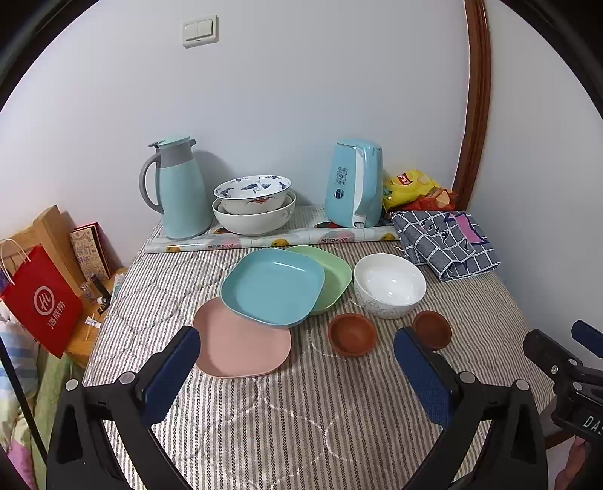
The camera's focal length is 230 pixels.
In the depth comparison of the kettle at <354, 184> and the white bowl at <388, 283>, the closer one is the white bowl.
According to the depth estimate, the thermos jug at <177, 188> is 44.7 centimeters from the camera.
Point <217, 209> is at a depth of 50.4 centimeters.
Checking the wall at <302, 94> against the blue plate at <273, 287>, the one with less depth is the blue plate.
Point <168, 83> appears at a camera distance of 38.6 centimeters.
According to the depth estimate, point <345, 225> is 54.3 centimeters from the camera.
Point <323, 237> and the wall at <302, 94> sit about 36.7 centimeters from each other.
